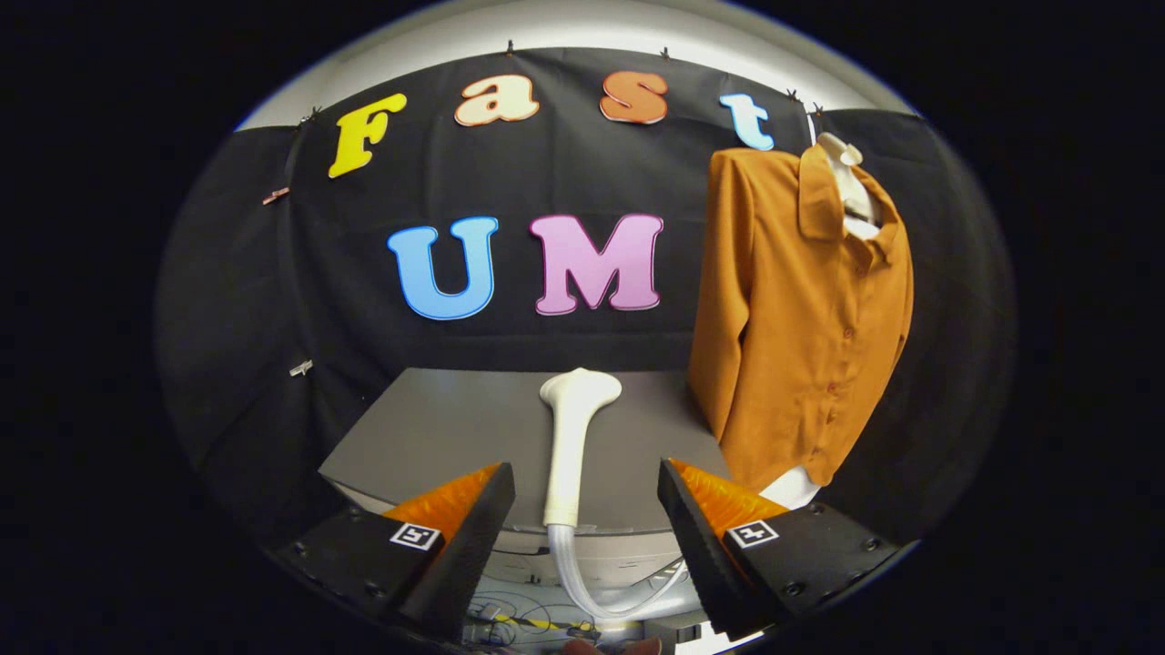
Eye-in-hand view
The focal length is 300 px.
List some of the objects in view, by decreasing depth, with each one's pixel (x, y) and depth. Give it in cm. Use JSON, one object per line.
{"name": "purple letter M", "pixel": [628, 252], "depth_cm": 76.6}
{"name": "blue letter U", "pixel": [411, 246], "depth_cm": 65.2}
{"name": "white garment steamer head", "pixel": [573, 398], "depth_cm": 39.5}
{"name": "orange shirt", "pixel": [803, 322], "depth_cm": 28.6}

